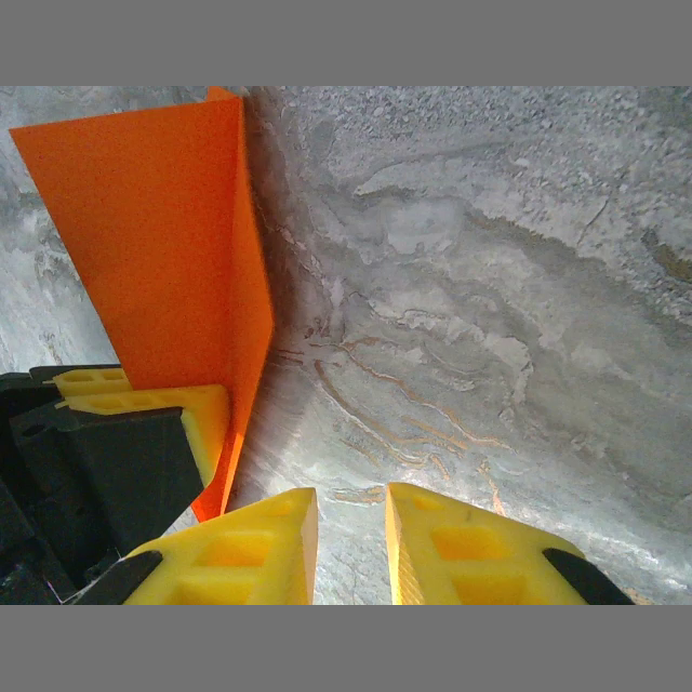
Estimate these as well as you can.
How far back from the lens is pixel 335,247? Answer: 14.4 cm.
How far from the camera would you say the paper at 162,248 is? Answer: 15.6 cm.
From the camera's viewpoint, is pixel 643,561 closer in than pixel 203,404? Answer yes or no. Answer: Yes.
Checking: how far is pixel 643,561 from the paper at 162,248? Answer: 17.2 cm.
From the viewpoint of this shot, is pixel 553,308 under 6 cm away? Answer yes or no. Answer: No.
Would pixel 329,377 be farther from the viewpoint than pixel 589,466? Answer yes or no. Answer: Yes.
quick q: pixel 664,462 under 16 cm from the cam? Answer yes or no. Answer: Yes.
